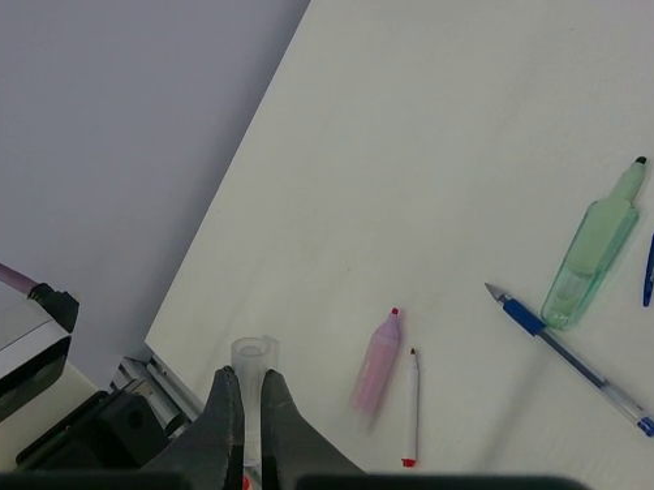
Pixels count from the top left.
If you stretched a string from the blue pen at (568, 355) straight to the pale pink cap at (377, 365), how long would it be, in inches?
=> My estimate is 5.3 inches.
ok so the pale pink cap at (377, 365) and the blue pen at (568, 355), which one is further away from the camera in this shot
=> The pale pink cap is further away.
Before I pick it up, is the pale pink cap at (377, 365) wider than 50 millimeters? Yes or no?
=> no
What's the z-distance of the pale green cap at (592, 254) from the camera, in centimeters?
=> 30.6 centimeters, roughly.
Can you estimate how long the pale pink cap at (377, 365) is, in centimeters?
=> close to 8.9 centimeters
